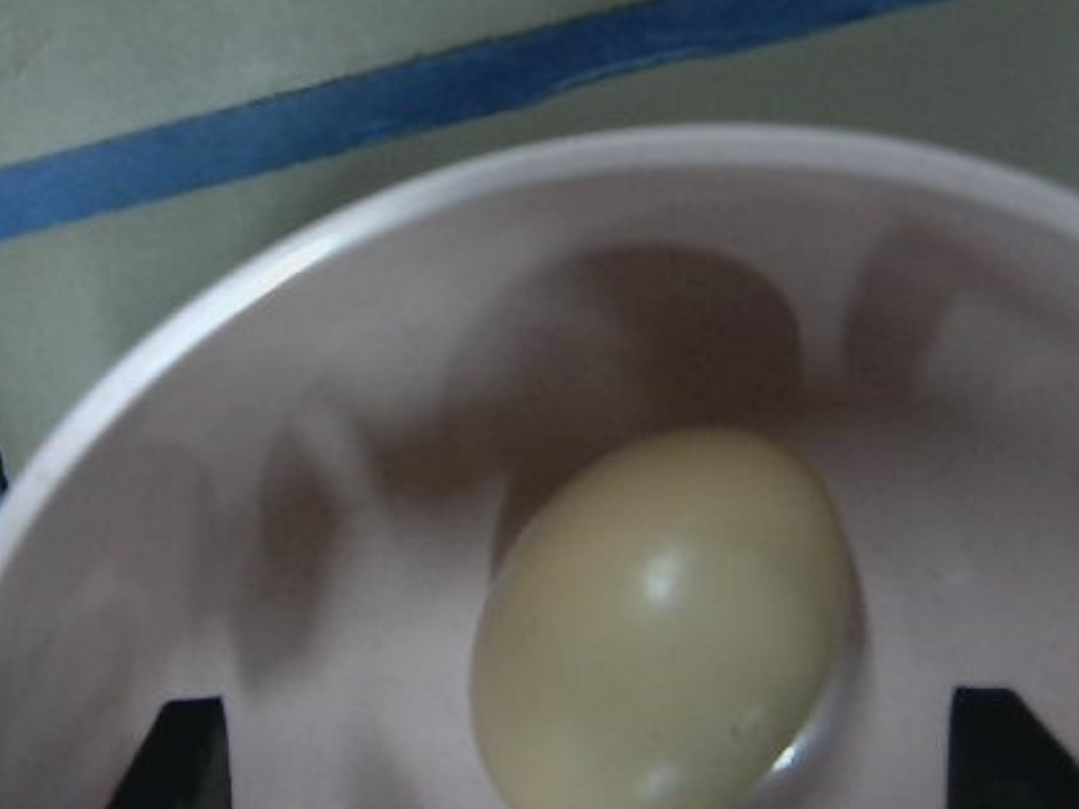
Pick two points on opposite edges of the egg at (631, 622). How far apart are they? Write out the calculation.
True span ≈ 4.2 cm
Opposite edges: (504, 559), (810, 711)
Apparent span = √((810 - 504)² + (711 - 559)²) = 342 px
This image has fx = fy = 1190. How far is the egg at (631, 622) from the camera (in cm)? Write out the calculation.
Distance = focal length × true span / apparent span = 1190 × 4.2 / 342 = 14.6 cm
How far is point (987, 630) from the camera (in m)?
0.16
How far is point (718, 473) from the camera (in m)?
0.14
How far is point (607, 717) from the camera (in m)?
0.14
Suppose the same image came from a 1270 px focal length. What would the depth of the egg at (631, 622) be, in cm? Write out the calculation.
Distance = focal length × true span / apparent span = 1270 × 4.2 / 342 = 15.6 cm
